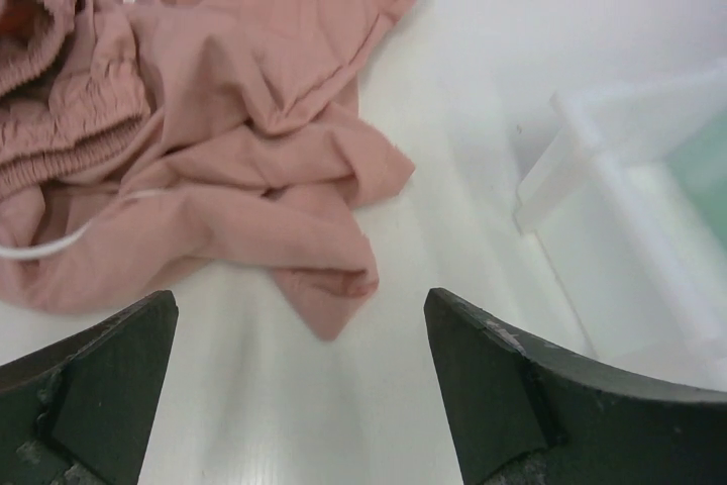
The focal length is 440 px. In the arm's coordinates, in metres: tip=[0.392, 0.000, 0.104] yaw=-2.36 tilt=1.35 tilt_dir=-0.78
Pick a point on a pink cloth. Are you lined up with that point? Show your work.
Pink cloth: at (175, 152)
Where the gripper would land if it went straight down: (312, 357)
Gap right in the image ≈ -0.073 m
Gap up in the image ≈ 0.106 m
Image right, in the arm's axes = (cos(yaw), sin(yaw)) = (cos(-2.36), sin(-2.36)) = (-0.710, -0.704)
Image up, in the arm's axes = (-sin(yaw), cos(yaw)) = (0.704, -0.710)
Move = gap right × image right + gap up × image up = -0.073 × (-0.710, -0.704) + 0.106 × (0.704, -0.710) = (0.126, -0.024) m
Target = tip + move = (0.392, 0.000) + (0.126, -0.024) = (0.518, -0.024) m
Length of the move = √(0.126² + (-0.024)²) = 0.128 m
Lined up (within 0.02 m)? 0.128 ≥ 0.02, so no
